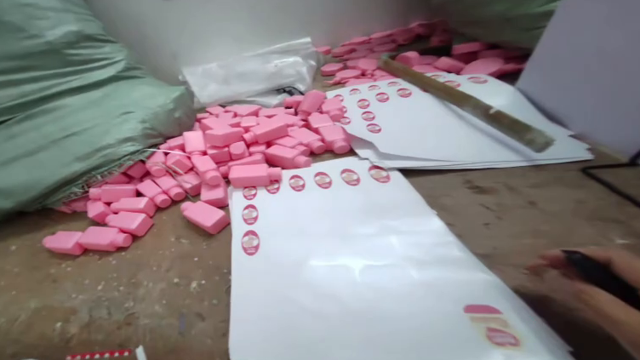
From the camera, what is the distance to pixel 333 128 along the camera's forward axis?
1.855 ft

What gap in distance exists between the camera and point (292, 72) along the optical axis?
73.1 cm

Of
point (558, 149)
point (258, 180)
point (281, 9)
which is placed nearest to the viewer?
point (258, 180)

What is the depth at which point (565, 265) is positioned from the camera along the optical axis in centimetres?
29.8

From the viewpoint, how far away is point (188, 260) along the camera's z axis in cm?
35.3

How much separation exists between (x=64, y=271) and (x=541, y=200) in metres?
0.696

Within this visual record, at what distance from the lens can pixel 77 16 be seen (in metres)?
0.466

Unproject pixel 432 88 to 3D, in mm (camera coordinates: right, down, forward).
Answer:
(203, -244, 660)

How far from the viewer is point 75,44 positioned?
0.448 m

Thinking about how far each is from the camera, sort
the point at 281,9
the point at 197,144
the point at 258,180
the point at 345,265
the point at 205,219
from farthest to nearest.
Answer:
the point at 281,9 → the point at 197,144 → the point at 258,180 → the point at 205,219 → the point at 345,265

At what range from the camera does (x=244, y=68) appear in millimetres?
731

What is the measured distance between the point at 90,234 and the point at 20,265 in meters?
0.178

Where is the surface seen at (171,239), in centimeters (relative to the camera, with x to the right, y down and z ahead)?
(-23.0, 13.2, 38.3)

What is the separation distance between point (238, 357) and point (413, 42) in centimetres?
114.9

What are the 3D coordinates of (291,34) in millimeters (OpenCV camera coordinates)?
(-100, -696, 985)

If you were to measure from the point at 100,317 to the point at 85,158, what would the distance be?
0.347 m

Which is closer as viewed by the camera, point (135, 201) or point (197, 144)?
point (135, 201)

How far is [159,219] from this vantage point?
0.419m

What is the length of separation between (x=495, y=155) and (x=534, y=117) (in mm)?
131

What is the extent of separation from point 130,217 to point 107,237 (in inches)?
2.20

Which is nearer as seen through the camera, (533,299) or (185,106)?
(533,299)

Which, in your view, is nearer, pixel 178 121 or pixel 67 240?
pixel 67 240

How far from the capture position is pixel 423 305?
313mm
